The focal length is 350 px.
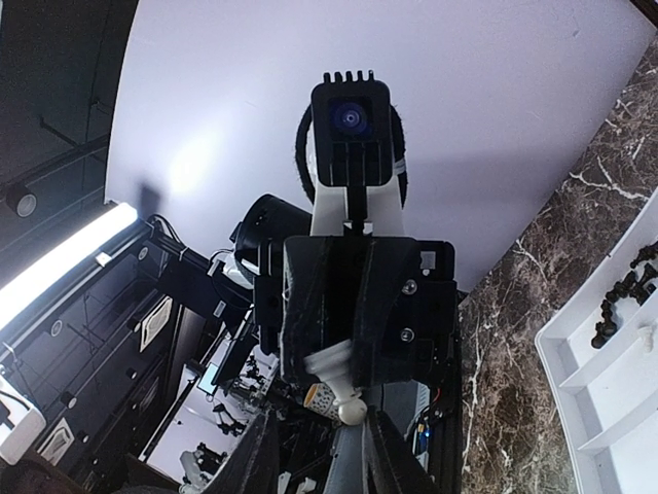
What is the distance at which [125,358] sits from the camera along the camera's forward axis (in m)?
4.12

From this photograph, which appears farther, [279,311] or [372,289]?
[279,311]

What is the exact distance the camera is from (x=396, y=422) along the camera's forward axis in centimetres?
65.5

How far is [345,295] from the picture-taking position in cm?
15.5

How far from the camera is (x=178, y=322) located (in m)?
4.55

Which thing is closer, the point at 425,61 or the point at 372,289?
the point at 372,289

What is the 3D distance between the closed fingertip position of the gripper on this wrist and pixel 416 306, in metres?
0.08

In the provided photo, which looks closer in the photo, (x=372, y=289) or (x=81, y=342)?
(x=372, y=289)

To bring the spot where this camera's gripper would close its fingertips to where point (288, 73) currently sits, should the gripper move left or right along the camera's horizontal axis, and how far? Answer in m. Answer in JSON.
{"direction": "left", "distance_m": 0.059}

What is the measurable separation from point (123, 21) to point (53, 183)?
56.83 inches

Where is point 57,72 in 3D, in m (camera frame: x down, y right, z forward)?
(-1.272, -1.908, 1.847)

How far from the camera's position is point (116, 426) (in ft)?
13.63

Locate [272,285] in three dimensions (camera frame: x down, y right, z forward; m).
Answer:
(0.021, -0.026, 0.192)

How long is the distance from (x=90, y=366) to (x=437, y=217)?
14.750 feet

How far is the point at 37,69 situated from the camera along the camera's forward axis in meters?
1.68

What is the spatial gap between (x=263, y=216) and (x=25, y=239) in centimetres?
304.1

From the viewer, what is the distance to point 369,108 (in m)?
0.15

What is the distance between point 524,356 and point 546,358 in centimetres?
9.6

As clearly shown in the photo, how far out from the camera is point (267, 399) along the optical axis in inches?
130.49

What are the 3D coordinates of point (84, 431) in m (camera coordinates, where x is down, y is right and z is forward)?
(2.424, -3.103, 3.506)

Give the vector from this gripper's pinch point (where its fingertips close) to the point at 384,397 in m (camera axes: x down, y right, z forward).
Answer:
(0.305, 0.153, 0.687)

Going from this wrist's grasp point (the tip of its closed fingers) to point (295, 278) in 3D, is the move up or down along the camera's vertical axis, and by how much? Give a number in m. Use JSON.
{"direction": "up", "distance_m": 0.041}

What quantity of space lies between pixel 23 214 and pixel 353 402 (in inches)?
98.98

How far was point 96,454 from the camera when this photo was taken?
12.338 feet

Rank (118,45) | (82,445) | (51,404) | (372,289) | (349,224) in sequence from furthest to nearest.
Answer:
(82,445), (51,404), (118,45), (349,224), (372,289)

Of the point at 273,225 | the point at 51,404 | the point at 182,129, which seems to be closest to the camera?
the point at 273,225

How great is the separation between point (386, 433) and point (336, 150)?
12.1cm
